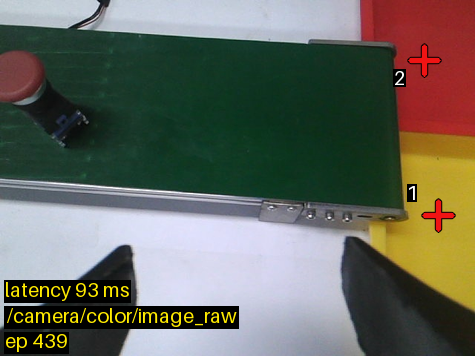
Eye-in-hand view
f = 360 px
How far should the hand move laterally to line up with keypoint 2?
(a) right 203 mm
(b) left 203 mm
a
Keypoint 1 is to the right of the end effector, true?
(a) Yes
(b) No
a
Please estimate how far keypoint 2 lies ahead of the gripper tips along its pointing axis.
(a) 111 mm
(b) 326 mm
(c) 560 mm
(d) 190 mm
b
